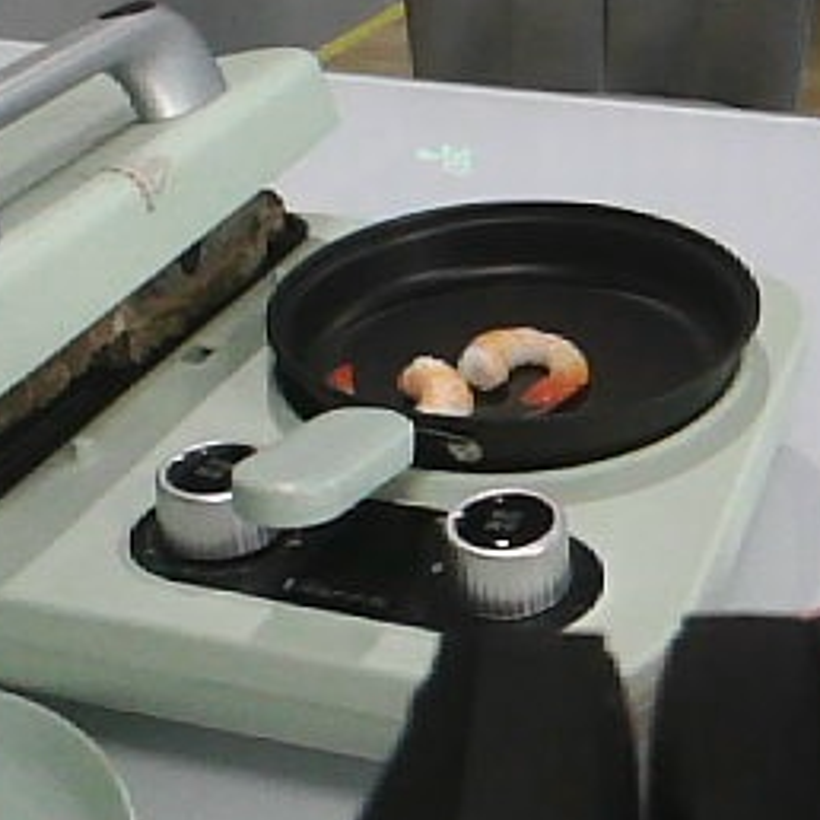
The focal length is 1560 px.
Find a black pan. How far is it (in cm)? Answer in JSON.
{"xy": [653, 297], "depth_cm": 56.2}
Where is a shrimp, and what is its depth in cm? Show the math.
Location: (503, 348)
Opposite edges: (468, 344), (585, 386)
Size in the image = sqrt((585 - 468)**2 + (386 - 344)**2) = 124 px
Real size ~ 4.1 cm
Distance from the camera = focal length * real size / size in the image = 1560 * 4.1 / 124 = 51.6 cm
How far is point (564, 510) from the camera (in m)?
0.440
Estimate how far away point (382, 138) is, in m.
0.880
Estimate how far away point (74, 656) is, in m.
0.411
